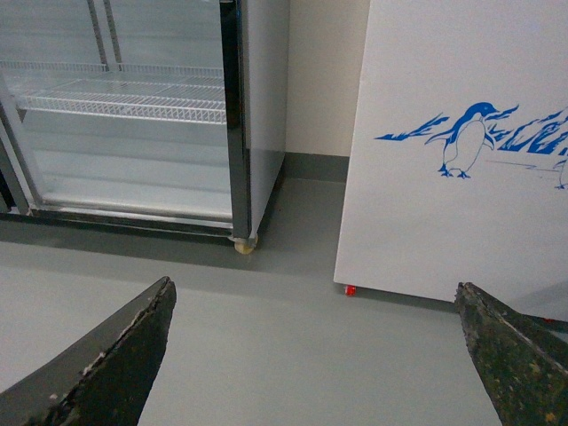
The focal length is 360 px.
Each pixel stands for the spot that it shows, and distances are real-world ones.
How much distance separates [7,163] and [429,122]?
90.8 centimetres

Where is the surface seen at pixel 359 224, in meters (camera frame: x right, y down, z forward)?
(0.141, 0.011, 0.659)

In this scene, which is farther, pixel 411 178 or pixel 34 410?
pixel 411 178

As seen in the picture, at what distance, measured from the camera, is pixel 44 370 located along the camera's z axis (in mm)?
64

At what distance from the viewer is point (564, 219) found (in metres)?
0.572

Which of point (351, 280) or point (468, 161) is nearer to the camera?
point (468, 161)

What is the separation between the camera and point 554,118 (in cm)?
49.7

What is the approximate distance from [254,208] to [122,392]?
2.345ft

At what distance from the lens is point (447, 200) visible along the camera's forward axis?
59.5 centimetres

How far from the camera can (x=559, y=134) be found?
1.655 feet

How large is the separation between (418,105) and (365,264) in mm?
317

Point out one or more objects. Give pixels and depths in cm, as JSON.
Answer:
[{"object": "fridge", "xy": [461, 222], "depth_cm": 61.7}]

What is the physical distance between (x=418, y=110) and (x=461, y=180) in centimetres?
14.1

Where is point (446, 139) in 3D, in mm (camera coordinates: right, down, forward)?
(254, -122, 549)

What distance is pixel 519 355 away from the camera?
7.6 cm

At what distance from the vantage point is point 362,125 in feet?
1.862

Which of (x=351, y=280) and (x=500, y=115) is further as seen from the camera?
(x=351, y=280)

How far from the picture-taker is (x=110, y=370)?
69 mm
